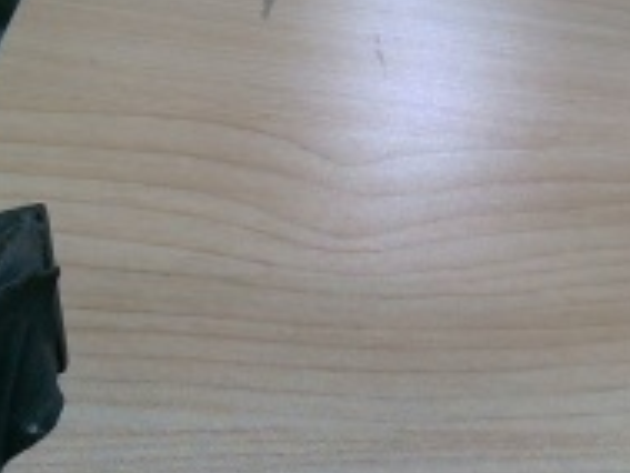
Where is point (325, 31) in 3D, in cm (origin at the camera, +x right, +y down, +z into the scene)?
(0.3, -6.5, 22.6)

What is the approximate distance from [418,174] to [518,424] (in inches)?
2.79

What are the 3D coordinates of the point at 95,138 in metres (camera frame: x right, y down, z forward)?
(-0.053, -0.024, 0.178)

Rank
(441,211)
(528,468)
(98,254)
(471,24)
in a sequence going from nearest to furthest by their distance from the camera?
1. (528,468)
2. (98,254)
3. (441,211)
4. (471,24)

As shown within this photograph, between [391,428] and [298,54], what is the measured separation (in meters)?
0.122

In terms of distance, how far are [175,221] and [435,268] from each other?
0.195 ft

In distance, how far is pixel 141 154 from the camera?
0.176 meters

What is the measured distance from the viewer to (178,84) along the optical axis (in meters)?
0.197

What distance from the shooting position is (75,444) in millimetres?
126

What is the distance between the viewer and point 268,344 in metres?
0.145

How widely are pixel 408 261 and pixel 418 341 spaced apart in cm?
2.2

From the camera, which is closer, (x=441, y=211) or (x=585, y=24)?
(x=441, y=211)

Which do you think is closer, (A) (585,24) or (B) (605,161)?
(B) (605,161)

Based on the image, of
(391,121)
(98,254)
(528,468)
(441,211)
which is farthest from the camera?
(391,121)

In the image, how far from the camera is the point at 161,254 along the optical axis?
156 mm

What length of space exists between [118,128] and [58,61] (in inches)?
1.26

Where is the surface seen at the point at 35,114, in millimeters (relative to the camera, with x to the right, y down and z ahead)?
(-69, -30, 181)

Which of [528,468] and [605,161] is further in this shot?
[605,161]

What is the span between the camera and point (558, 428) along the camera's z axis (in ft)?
0.459

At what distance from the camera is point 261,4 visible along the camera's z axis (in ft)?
0.762

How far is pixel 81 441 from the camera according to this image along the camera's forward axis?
0.414 ft

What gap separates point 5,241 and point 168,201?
9.3cm

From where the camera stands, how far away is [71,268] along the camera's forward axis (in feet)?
0.496
